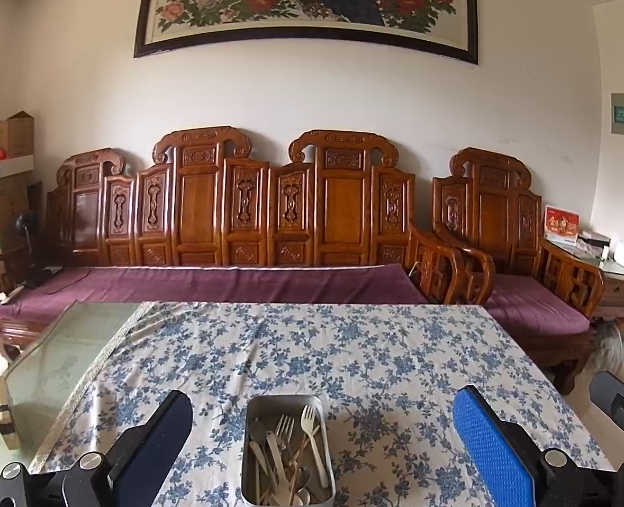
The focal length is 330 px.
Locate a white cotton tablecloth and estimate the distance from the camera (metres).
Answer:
[377,363], 0.670 metres

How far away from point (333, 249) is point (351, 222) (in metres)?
0.159

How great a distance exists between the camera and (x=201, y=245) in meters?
1.541

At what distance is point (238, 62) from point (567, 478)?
176.8cm

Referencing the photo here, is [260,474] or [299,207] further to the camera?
[299,207]

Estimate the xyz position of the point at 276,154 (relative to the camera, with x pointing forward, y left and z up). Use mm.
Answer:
(1555, 175, 493)

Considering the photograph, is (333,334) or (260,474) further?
(333,334)

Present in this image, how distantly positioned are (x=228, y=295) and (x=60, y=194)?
52.45 inches

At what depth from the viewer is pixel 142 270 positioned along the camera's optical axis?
146.2 cm

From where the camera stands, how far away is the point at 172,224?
1530 millimetres

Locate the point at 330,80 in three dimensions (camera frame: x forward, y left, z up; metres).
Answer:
(1.452, -0.083, 0.862)

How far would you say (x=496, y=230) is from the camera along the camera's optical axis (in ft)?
5.062

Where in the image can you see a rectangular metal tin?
(288, 461)

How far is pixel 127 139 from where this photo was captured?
1501 mm

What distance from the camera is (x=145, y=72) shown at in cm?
140.0

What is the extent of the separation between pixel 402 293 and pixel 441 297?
0.174 m

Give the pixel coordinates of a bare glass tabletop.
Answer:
[60,363]

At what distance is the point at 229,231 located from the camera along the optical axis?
1536 millimetres

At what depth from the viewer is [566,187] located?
1.550 meters

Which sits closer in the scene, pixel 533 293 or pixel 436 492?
pixel 436 492
